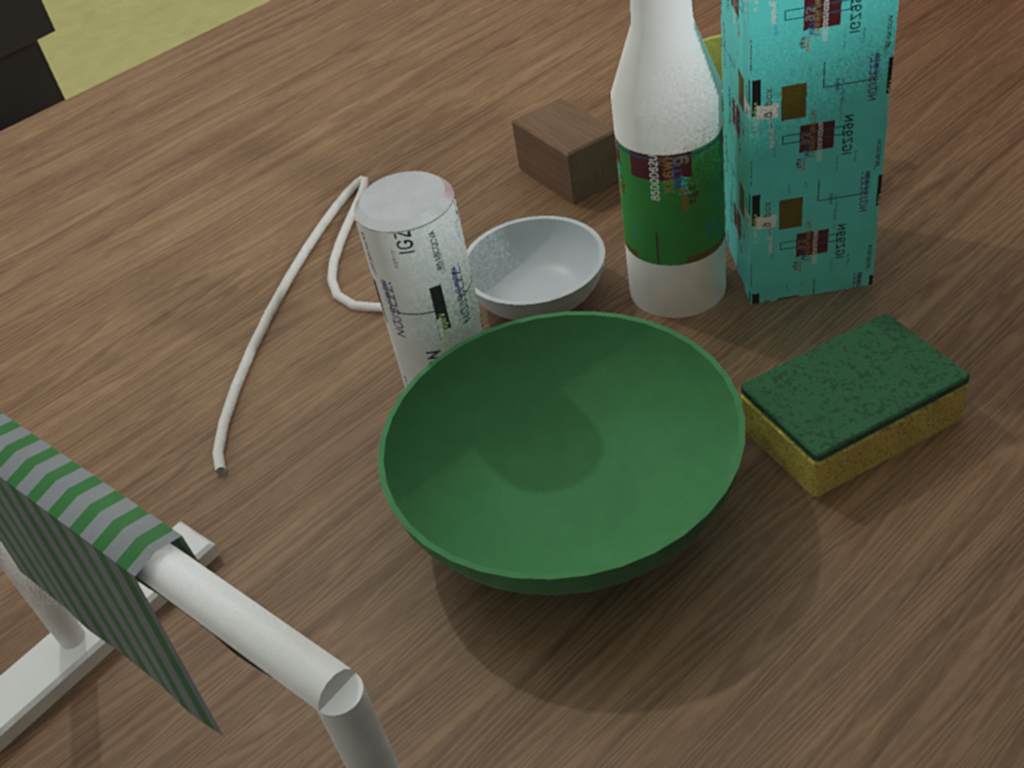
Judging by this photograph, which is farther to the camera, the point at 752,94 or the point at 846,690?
the point at 752,94

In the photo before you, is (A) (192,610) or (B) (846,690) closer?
(A) (192,610)

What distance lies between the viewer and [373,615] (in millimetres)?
539

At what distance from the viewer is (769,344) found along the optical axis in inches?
25.12

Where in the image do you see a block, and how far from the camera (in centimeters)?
(566,150), 74.7 centimeters

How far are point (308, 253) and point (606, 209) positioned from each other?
0.213 meters

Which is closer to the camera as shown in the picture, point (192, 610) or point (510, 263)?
point (192, 610)

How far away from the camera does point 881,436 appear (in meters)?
0.544

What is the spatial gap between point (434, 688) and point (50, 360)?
0.389m

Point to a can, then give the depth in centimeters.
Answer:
(418, 266), 56.4 centimeters

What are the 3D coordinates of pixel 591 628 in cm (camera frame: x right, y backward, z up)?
(3.7, -51.4, -11.5)

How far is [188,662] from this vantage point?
1.754 feet

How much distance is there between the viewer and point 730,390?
541 mm

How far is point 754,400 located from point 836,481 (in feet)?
0.188

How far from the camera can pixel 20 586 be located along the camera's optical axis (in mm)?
502

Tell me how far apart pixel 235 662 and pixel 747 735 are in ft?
0.801

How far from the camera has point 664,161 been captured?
0.593m

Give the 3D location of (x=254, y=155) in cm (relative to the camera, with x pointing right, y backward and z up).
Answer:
(-21.1, -89.4, 18.7)

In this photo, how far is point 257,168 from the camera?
2.881 ft
